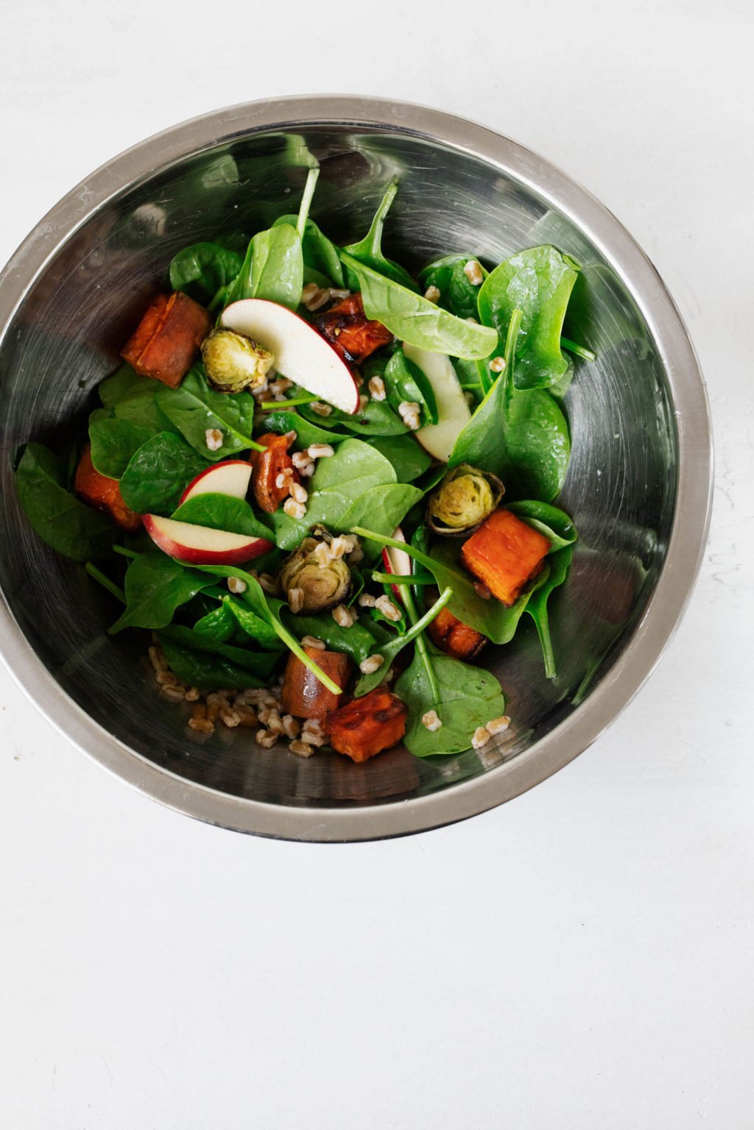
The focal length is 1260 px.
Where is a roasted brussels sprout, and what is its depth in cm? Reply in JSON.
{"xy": [314, 575], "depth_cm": 51.2}
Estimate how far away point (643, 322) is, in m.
0.473
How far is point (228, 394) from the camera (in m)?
0.526
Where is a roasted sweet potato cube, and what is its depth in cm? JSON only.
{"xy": [167, 338], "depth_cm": 51.4}
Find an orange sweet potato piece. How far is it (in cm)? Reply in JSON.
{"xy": [504, 554], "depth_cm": 50.9}
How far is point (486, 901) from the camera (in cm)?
54.7
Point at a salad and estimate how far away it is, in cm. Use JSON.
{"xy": [328, 485], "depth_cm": 52.5}
